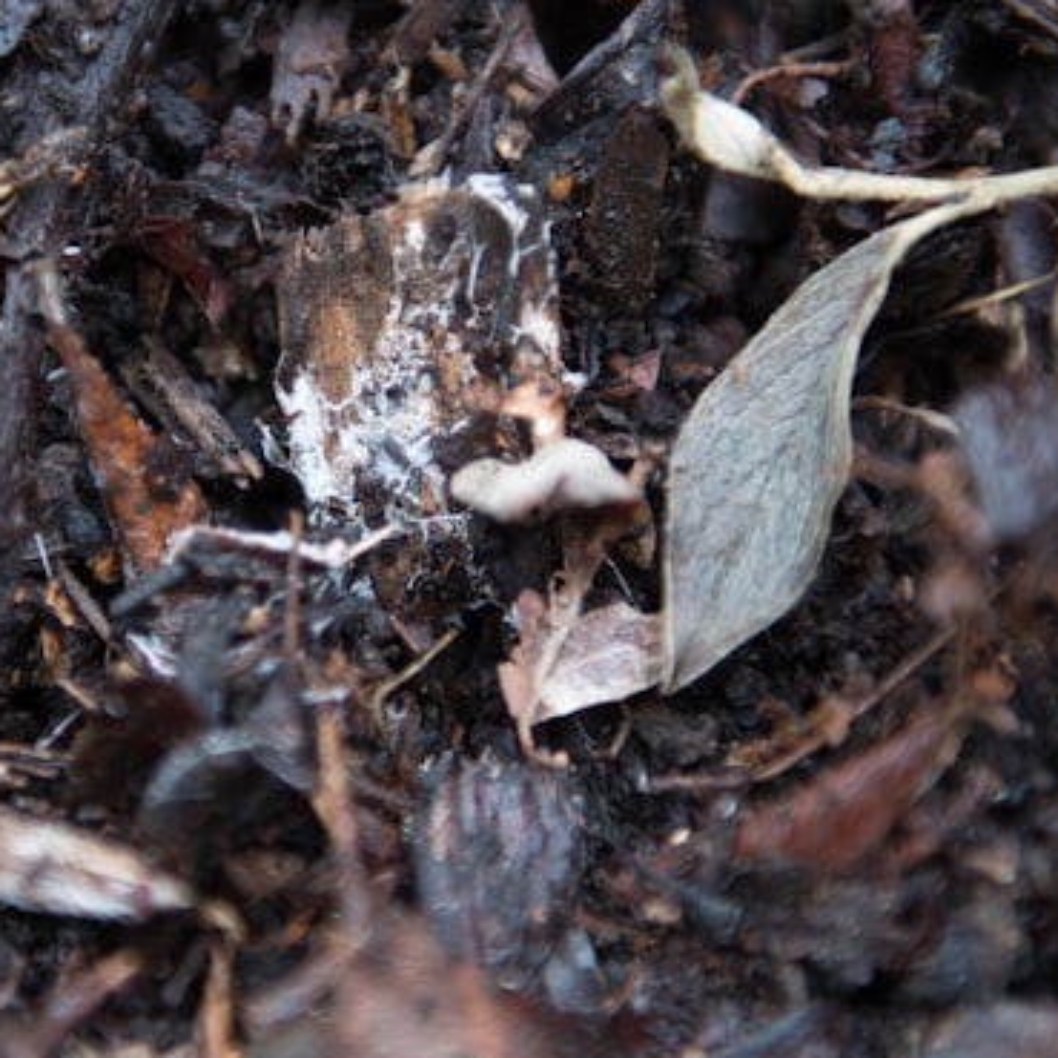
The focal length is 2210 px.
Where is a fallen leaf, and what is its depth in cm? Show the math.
Pixel: (789, 391)
Edge pixels: (675, 689), (864, 173)
Size in the image = √((864 − 675)² + (689 − 173)²) = 550 px
True size ≈ 4.7 cm
Distance = focal length × true size ÷ size in the image = 2210 × 4.7 ÷ 550 = 18.9 cm
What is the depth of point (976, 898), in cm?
17.1
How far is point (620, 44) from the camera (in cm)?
20.4
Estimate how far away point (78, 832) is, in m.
0.176
